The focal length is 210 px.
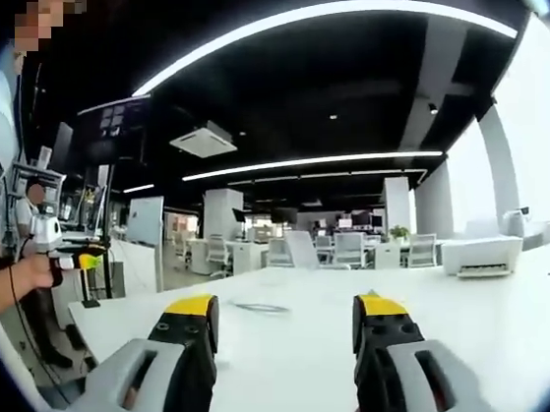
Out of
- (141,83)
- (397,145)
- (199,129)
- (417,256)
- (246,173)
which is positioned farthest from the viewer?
(246,173)

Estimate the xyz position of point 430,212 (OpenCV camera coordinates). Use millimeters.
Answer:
(4202, 201, 4461)

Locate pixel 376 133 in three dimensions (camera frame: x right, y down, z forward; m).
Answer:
(1.868, -1.357, 3.343)

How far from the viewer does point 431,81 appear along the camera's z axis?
1.711 metres

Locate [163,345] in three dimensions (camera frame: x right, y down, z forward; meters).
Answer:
(-0.044, 0.054, 0.058)

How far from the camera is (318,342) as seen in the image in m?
0.325

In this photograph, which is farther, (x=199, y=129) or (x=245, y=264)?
(x=245, y=264)

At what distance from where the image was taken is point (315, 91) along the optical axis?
2459 millimetres

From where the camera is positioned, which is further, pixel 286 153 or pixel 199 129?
pixel 286 153

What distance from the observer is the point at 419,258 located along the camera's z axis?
253.7 cm

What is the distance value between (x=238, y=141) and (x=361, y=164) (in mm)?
2910

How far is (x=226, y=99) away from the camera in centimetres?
264.9

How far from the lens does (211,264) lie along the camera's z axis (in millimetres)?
4153

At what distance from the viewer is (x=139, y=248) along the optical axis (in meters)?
1.761

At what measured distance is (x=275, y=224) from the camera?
490.9cm

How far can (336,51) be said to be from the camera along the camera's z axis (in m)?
1.711

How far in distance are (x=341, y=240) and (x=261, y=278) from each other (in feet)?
8.299

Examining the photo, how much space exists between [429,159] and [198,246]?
5872 mm

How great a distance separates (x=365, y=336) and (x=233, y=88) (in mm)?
2915

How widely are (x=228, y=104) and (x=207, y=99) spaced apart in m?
0.340

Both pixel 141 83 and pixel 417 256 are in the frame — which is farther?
pixel 417 256

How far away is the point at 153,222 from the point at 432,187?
6078 mm

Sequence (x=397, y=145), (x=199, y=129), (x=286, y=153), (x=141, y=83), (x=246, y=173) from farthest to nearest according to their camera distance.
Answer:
(x=246, y=173) → (x=286, y=153) → (x=397, y=145) → (x=199, y=129) → (x=141, y=83)
